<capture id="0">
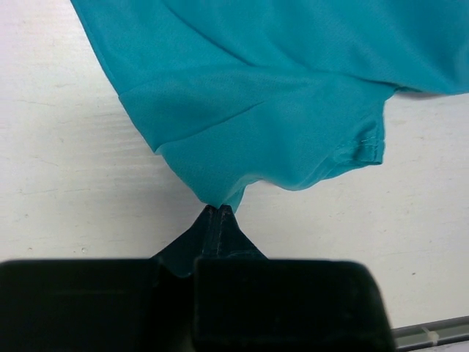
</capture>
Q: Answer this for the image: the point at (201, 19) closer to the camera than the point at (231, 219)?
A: No.
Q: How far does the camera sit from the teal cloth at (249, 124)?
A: 17.6 cm.
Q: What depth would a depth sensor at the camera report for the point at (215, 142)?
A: 17.5 cm.
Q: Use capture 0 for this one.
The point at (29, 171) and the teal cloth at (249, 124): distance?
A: 13.8 cm.
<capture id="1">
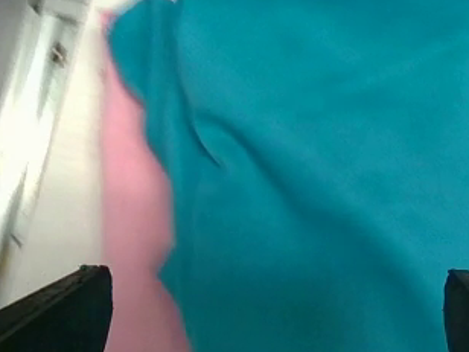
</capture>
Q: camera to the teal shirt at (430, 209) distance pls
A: 24.4 cm.
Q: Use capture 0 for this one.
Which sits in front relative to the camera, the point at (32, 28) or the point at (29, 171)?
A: The point at (32, 28).
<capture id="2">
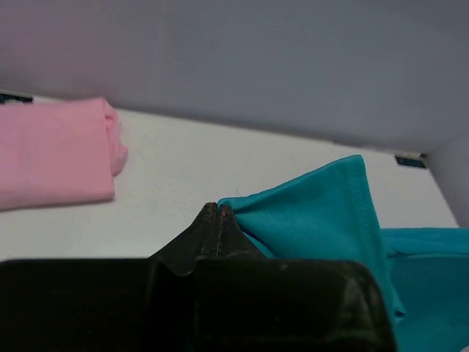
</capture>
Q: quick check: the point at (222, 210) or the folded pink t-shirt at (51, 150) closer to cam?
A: The point at (222, 210).
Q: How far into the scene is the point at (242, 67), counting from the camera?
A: 53.9 cm.
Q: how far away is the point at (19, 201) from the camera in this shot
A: 41.2 cm.
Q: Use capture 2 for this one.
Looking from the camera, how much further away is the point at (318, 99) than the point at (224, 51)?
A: 12.1 cm.
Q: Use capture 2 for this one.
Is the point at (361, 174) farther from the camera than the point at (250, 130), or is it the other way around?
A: The point at (250, 130).
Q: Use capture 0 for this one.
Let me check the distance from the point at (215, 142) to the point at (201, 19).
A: 6.8 cm.
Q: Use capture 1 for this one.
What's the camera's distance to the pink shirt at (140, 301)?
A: 27.1 cm.
